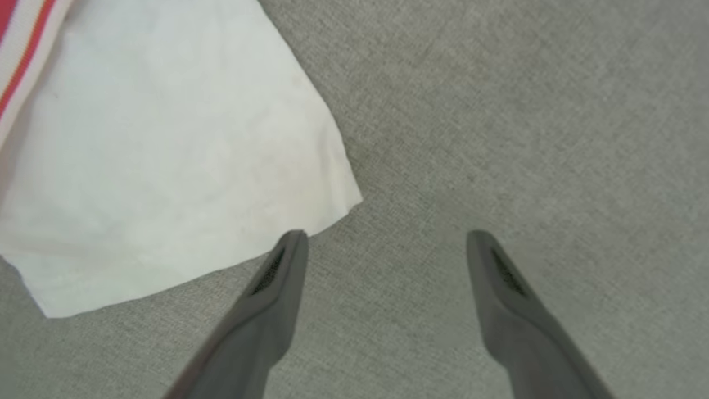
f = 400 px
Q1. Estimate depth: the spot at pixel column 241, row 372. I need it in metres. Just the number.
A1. 0.07

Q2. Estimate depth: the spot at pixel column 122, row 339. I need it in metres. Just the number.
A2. 0.18

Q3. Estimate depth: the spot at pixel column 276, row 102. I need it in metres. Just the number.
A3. 0.15

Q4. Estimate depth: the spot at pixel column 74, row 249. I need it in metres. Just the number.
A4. 0.16

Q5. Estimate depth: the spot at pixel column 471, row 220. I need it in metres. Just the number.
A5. 0.17

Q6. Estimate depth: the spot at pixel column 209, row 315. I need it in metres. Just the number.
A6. 0.17

